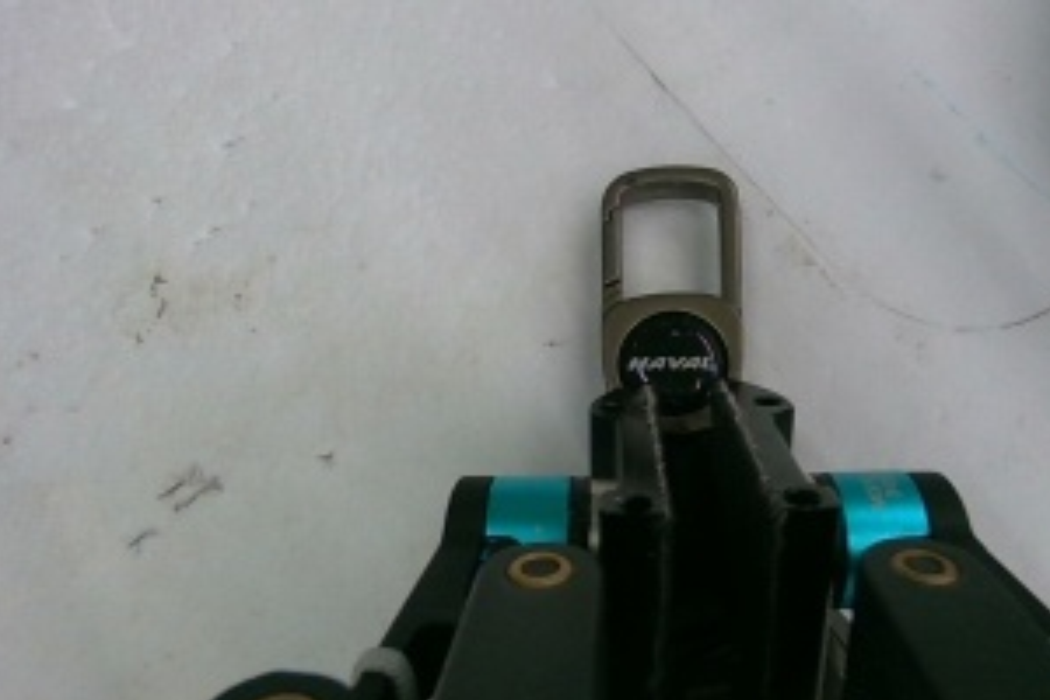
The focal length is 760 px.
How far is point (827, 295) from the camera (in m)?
0.119
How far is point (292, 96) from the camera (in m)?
0.129
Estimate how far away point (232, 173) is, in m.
0.125
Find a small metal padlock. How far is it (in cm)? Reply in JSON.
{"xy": [670, 334], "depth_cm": 9.4}
